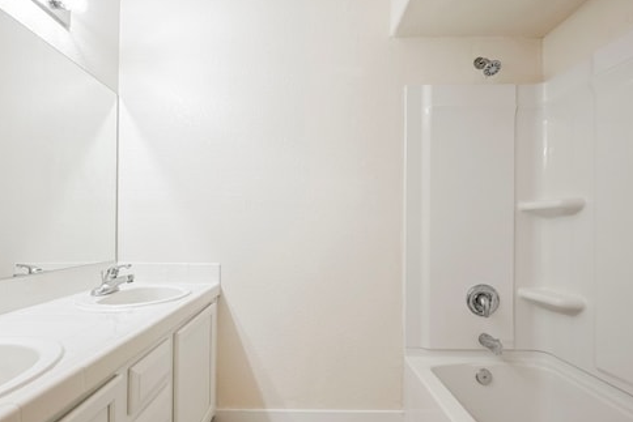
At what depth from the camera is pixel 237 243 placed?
5.68 feet

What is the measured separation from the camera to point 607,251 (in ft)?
4.41

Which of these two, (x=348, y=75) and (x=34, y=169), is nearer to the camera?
(x=34, y=169)

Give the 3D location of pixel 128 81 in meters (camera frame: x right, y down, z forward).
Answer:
(-1.03, -0.70, 1.77)

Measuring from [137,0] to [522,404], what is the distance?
9.50 feet

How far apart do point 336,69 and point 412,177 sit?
27.9 inches

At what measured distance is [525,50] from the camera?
186 centimetres

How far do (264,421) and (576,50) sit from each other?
7.96 ft

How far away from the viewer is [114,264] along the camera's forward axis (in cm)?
168

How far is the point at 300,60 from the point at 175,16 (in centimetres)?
72

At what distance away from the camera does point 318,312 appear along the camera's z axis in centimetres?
173

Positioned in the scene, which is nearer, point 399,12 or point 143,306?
point 143,306

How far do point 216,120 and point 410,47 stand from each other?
112 centimetres

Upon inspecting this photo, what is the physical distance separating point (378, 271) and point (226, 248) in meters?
0.83

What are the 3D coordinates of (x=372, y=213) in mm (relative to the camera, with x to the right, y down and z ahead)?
(298, 20, 1764)

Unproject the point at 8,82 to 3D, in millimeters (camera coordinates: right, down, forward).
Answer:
(-1089, -449, 1128)

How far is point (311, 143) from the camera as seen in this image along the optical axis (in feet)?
5.81

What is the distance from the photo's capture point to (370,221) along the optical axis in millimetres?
1763

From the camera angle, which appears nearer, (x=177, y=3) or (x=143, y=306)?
(x=143, y=306)

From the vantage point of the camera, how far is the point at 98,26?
64.1 inches

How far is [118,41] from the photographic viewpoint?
1789 mm
